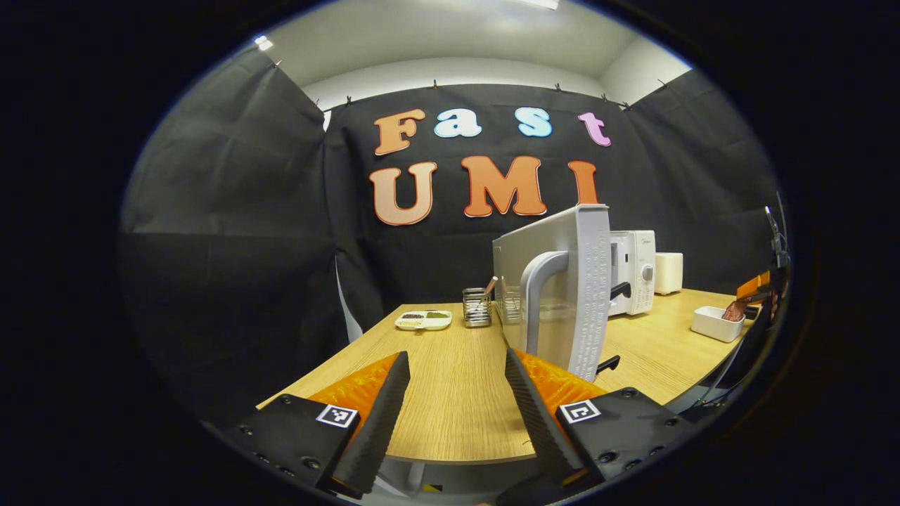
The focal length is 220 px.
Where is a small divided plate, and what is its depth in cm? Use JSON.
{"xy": [423, 320], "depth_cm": 62.8}
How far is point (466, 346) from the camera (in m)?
0.451
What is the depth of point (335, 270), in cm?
97.6
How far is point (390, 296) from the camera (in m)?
1.044
